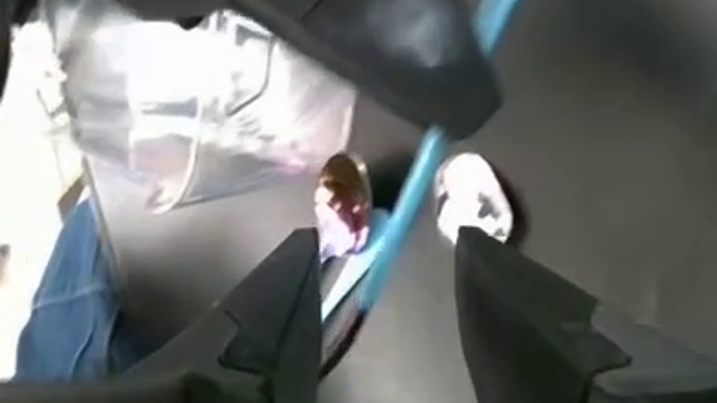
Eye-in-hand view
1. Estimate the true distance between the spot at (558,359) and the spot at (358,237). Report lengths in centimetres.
23.5 cm
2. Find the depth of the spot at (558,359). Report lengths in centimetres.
7.3 cm
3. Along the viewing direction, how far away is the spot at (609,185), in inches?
9.6 in
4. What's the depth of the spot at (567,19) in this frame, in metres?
0.249 m
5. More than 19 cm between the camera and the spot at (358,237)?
yes
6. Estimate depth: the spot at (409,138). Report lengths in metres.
0.308 m
